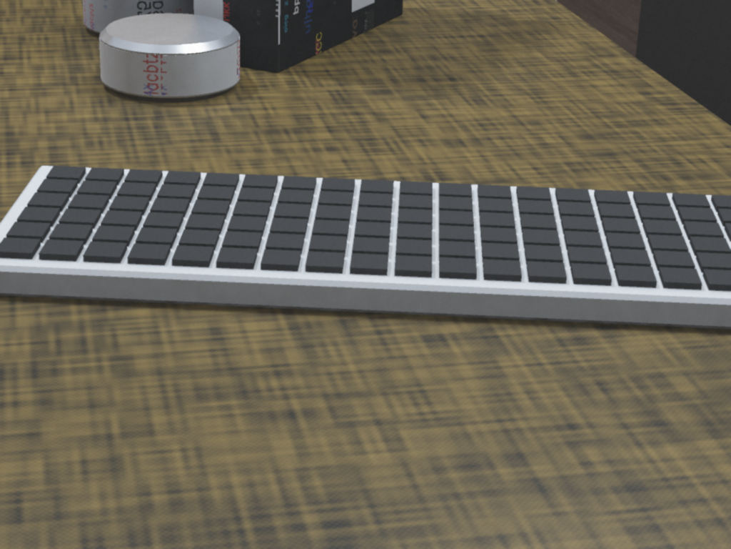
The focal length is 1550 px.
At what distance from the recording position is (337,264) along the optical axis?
2.163 feet

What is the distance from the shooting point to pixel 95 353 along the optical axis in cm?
61.2

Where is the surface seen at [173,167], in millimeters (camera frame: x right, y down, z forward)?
(-101, -56, 816)

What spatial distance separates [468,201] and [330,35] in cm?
33.9

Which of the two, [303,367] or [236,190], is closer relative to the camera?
[303,367]

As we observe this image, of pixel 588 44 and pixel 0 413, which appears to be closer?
pixel 0 413

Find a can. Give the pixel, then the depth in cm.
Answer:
(170, 57), 90.6 cm

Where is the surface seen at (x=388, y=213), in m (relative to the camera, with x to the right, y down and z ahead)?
(0.011, -0.028, 0.717)

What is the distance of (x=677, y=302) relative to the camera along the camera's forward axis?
64.6 cm

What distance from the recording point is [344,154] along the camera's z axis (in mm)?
845

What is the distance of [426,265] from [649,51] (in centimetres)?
100.8

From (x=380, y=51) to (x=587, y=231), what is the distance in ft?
1.22

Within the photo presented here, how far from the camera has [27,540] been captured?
48.9cm

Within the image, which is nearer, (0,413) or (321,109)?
(0,413)

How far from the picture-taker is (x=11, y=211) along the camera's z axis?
2.337 feet

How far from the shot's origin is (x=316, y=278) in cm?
65.2

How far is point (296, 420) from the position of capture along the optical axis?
1.859ft

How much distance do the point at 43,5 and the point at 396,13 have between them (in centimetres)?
25.9
